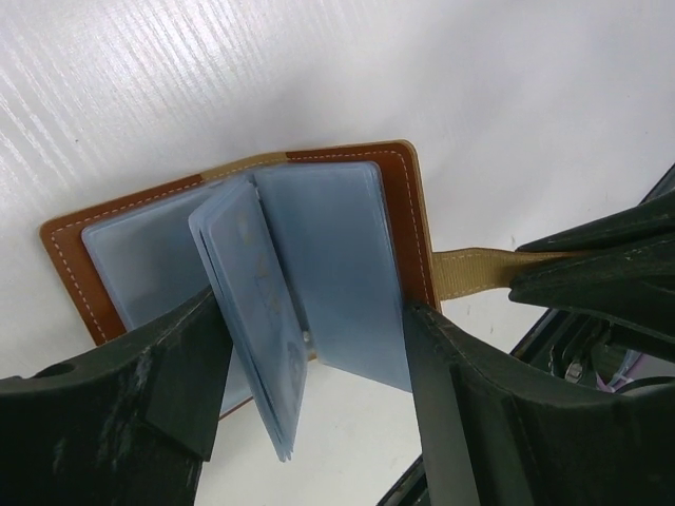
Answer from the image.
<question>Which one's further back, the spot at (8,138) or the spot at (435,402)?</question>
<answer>the spot at (8,138)</answer>
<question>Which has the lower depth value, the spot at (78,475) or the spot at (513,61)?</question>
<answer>the spot at (78,475)</answer>
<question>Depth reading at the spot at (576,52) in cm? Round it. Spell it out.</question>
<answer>thirty centimetres</answer>
